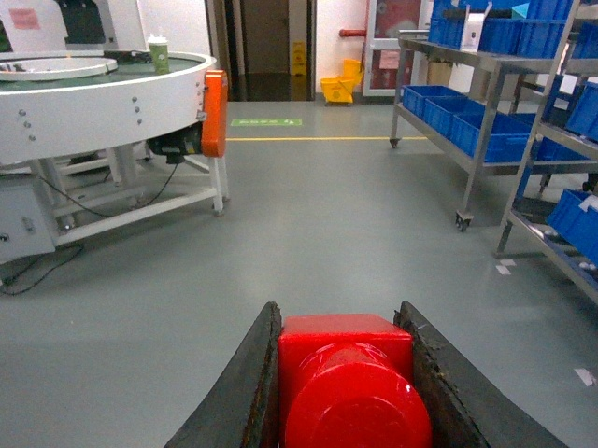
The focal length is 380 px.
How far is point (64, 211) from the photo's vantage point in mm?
2029

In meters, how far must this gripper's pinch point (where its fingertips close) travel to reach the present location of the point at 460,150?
2.30

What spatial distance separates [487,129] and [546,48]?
1.546ft

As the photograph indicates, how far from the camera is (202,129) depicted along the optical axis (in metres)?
1.94

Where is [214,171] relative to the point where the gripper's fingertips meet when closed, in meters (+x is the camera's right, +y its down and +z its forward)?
(-0.530, -0.388, 2.091)

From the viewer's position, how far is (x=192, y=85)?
1807 mm

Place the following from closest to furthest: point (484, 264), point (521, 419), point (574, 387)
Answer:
point (521, 419) → point (574, 387) → point (484, 264)

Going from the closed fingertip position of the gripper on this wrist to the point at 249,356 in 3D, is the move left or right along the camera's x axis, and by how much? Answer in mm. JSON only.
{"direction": "left", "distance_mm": 20}

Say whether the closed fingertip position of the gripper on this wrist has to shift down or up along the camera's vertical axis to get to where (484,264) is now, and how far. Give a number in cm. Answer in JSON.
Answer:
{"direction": "down", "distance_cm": 13.3}

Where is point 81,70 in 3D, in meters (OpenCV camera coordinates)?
(-1.108, -0.820, 1.871)

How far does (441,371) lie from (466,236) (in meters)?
2.22

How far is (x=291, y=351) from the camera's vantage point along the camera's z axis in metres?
0.08

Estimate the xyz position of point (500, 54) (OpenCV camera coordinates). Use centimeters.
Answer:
(107.7, -98.4, 203.8)

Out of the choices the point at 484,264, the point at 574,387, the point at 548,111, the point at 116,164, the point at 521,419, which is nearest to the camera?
the point at 521,419

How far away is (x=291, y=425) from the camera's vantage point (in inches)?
2.74

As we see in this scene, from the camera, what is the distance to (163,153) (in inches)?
78.23

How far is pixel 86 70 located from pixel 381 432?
2.31m

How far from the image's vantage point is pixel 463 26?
226.1cm

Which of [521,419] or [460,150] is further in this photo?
[460,150]

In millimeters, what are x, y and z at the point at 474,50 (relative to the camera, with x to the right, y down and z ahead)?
(1008, -1085, 2202)

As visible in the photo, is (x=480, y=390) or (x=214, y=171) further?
(x=214, y=171)

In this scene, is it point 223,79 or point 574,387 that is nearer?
point 574,387

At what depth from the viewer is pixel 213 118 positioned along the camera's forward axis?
191.5cm

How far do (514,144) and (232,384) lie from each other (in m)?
2.24

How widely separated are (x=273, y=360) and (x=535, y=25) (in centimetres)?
240.1

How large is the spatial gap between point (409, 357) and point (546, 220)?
2.10 metres

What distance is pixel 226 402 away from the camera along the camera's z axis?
0.07 meters
